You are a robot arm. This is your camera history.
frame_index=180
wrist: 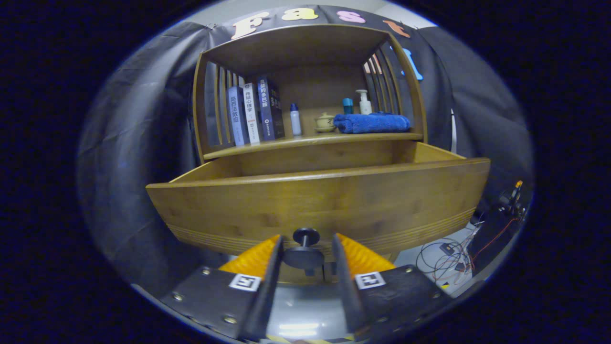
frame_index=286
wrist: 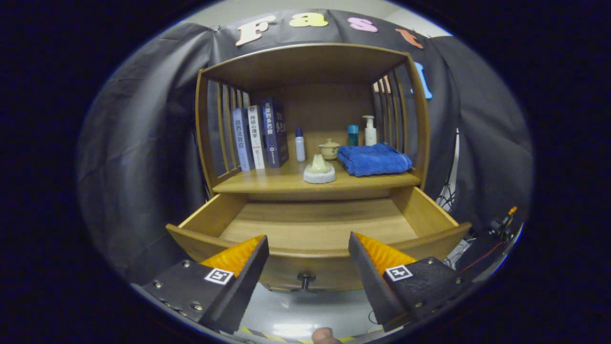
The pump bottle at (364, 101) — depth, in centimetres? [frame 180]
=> 49.6
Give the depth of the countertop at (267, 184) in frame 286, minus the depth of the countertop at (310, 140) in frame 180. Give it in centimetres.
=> 8.4
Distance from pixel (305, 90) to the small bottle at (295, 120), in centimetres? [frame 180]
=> 18.4
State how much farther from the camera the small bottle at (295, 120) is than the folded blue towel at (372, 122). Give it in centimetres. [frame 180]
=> 20.7
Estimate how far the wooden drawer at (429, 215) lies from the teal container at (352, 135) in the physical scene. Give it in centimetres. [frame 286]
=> 40.2
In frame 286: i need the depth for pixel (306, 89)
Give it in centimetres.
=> 55.4
